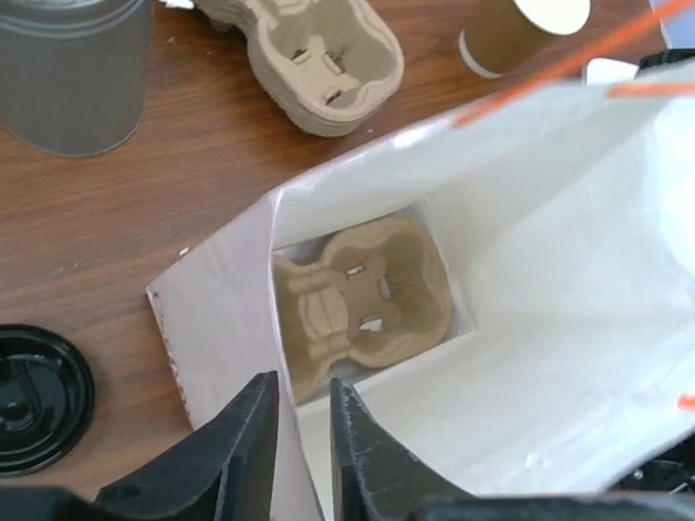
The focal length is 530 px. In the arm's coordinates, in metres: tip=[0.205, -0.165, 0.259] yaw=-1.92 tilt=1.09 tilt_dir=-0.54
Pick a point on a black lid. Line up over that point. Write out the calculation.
Black lid: pixel (4, 399)
Where the gripper would land: (199, 404)
Offset right in the image ≈ -0.118 m
Offset up in the image ≈ 0.002 m
Image right, in the arm's axes = (cos(yaw), sin(yaw)) = (cos(-1.92), sin(-1.92)) = (-0.342, -0.940)
Image up, in the arm's axes = (-sin(yaw), cos(yaw)) = (0.940, -0.342)
Move = offset right · image right + offset up · image up = -0.118 · (-0.342, -0.940) + 0.002 · (0.940, -0.342) = (0.042, 0.110) m
Goal = tip + move = (0.205, -0.165) + (0.042, 0.110) = (0.247, -0.055) m
Distance to move = √(0.042² + 0.110²) = 0.118 m
Lined up already (within 0.02 m)? 0.118 ≥ 0.02, so no
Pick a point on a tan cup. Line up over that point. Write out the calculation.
Tan cup: pixel (533, 7)
Where the gripper would land: (199, 404)
Offset right in the image ≈ 0.245 m
Offset up in the image ≈ 0.326 m
Image right, in the arm's axes = (cos(yaw), sin(yaw)) = (cos(-1.92), sin(-1.92)) = (-0.342, -0.940)
Image up, in the arm's axes = (-sin(yaw), cos(yaw)) = (0.940, -0.342)
Move = offset right · image right + offset up · image up = 0.245 · (-0.342, -0.940) + 0.326 · (0.940, -0.342) = (0.223, -0.342) m
Goal = tip + move = (0.205, -0.165) + (0.223, -0.342) = (0.428, -0.507) m
Distance to move = √(0.223² + (-0.342)²) = 0.408 m
Lined up already (within 0.02 m)? 0.408 ≥ 0.02, so no
